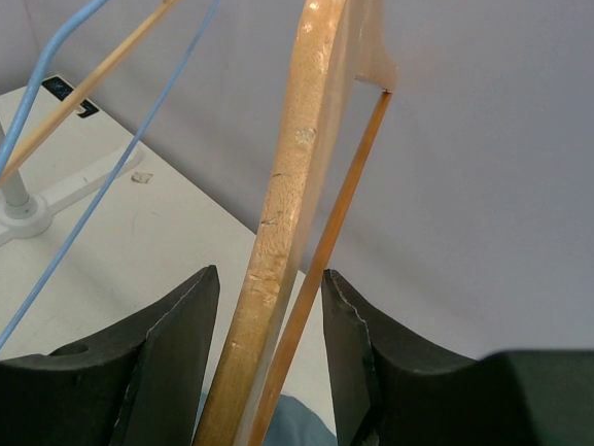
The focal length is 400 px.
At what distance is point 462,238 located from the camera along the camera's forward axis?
420 millimetres

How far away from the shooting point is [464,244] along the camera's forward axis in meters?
0.423

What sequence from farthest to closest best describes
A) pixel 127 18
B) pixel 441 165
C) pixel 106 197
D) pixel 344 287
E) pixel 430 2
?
pixel 106 197 → pixel 127 18 → pixel 441 165 → pixel 430 2 → pixel 344 287

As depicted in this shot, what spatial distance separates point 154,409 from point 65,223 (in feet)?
1.757

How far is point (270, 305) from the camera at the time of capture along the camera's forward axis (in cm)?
9.7

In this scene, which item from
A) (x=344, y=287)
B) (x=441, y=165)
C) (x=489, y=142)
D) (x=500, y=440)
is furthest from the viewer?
(x=441, y=165)

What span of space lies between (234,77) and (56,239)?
0.311m

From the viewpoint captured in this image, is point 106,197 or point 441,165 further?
point 106,197

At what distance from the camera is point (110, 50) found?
1.913 ft

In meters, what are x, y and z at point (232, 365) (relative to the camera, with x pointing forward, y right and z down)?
(0.095, -0.015, 0.034)

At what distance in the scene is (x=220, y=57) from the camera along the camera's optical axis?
0.476 metres

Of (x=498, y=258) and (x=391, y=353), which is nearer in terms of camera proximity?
(x=391, y=353)

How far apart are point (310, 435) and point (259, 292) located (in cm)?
41.7

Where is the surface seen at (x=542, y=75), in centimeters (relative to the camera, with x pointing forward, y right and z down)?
(30.3, 18.1, -10.9)

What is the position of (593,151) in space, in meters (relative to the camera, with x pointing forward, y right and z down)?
(0.311, 0.225, -0.054)

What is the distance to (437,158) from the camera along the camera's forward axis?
0.389 metres

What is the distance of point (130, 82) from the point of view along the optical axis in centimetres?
60.2

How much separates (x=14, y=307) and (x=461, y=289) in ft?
1.690

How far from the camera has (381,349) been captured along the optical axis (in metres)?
0.076

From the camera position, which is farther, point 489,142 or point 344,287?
point 489,142

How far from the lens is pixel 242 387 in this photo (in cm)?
9.4

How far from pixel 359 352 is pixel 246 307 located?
3.1 centimetres

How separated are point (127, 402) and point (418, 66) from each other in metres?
0.356
